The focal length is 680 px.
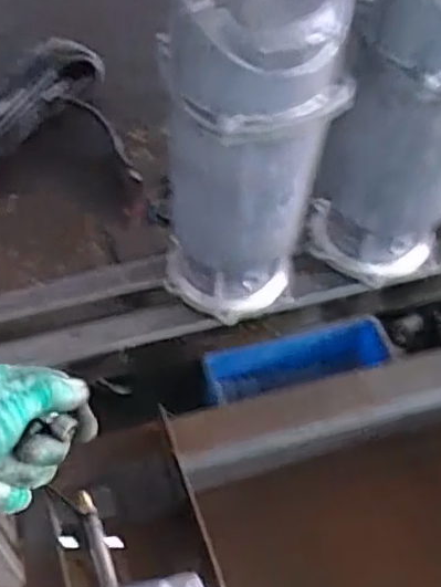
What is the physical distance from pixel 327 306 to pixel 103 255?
24.7 centimetres

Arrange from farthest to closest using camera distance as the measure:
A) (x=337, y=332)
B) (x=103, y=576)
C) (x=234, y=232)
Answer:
(x=337, y=332) > (x=234, y=232) > (x=103, y=576)

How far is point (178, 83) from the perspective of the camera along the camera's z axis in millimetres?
539

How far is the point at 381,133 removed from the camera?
25.35 inches

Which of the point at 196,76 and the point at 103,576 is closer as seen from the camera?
the point at 103,576

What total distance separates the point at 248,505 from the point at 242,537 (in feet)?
0.15

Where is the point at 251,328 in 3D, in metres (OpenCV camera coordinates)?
(0.032, 0.039, 0.734)

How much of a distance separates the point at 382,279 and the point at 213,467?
0.28 metres

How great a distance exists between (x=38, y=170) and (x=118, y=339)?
266 millimetres

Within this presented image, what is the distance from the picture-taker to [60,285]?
2.376 ft

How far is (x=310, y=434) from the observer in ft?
2.15

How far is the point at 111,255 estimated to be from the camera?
754 millimetres

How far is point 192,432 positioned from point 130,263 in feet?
0.69

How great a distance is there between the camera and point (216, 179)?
22.77 inches

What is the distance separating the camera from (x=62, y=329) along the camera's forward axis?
69.0 centimetres

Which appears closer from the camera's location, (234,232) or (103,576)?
(103,576)

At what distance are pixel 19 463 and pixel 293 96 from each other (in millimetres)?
322

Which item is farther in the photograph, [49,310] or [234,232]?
[49,310]

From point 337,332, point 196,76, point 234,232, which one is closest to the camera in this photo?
point 196,76

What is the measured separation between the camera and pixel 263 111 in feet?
1.76

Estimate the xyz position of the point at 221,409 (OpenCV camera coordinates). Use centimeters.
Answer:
(0.1, 11.0, 64.2)

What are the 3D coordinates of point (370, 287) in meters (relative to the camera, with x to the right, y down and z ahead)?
(0.156, -0.002, 0.755)

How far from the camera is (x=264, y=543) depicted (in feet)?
2.87
